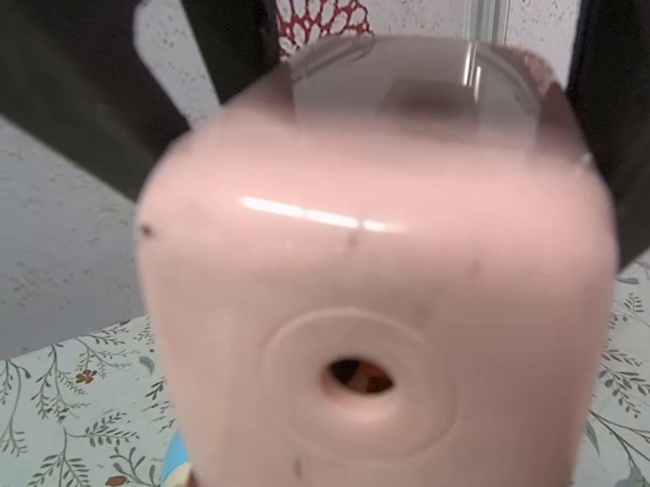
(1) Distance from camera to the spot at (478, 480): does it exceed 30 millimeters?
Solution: yep
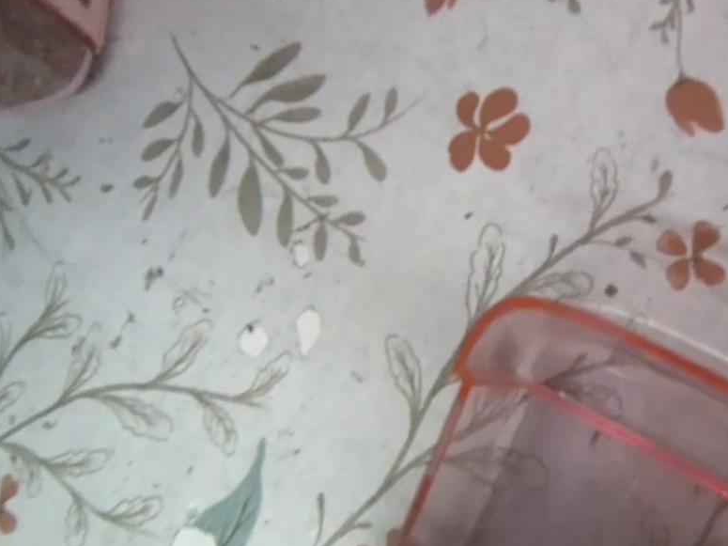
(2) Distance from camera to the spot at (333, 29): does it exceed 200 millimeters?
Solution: nope
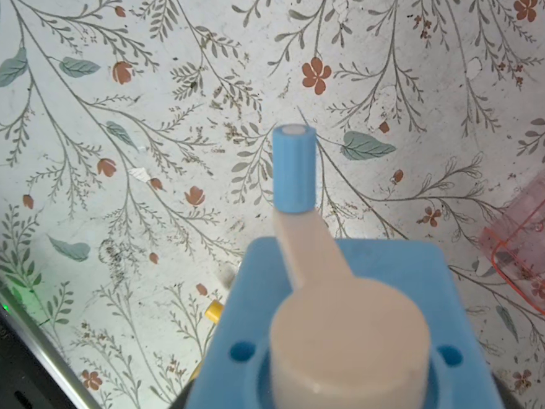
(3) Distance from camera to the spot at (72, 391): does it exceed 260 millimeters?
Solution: yep
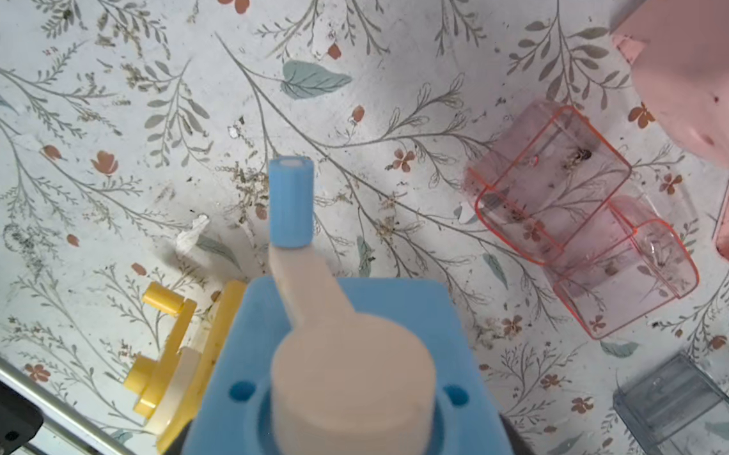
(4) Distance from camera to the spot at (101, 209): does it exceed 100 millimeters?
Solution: yep
